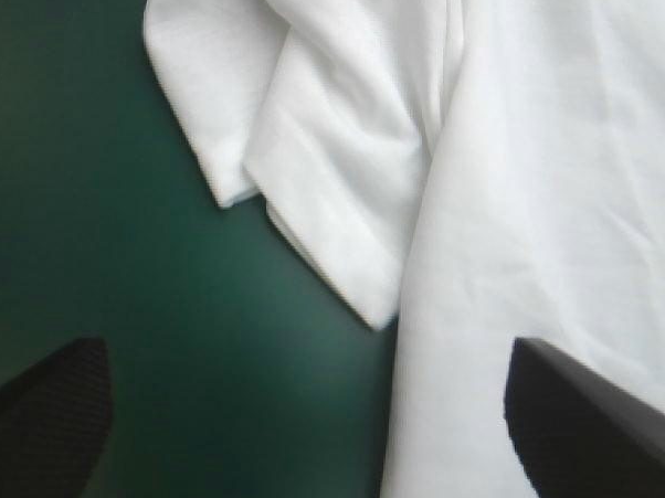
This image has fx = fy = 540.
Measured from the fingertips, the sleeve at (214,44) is 14.7 cm away.
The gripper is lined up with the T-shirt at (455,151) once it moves 5.8 cm to the right and 2.5 cm up.
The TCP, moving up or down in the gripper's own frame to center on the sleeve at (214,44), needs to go 6.5 cm up.
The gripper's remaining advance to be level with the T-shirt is 11.1 cm.
